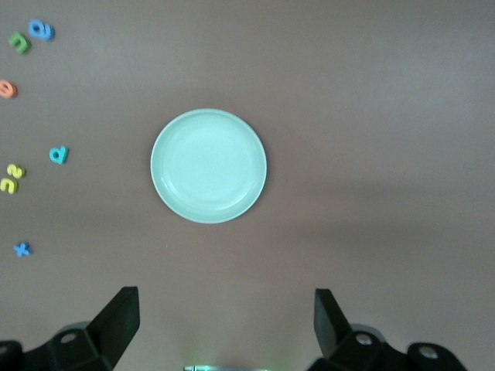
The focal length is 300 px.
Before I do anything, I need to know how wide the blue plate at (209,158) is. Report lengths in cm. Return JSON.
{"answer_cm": 19.9}
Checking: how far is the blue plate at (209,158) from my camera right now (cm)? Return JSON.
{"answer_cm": 53.1}
